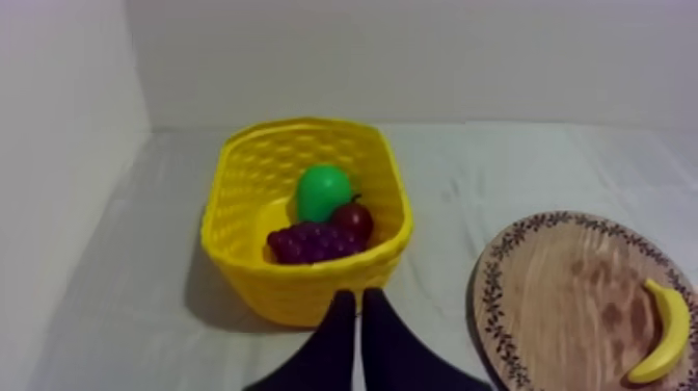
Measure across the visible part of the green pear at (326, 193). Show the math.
Real size ~ 6.7 cm
Edges: (296, 193), (353, 193)
Apparent size = 353 - 296 = 57 px
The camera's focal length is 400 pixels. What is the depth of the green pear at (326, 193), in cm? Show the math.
Distance = focal length * real size / apparent size = 400 * 6.7 / 57 = 47.0 cm
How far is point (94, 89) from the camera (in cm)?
48.8
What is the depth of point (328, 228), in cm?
41.6
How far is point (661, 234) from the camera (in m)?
0.436
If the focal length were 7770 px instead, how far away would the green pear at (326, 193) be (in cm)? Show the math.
Distance = focal length * real size / apparent size = 7770 * 6.7 / 57 = 913.3 cm
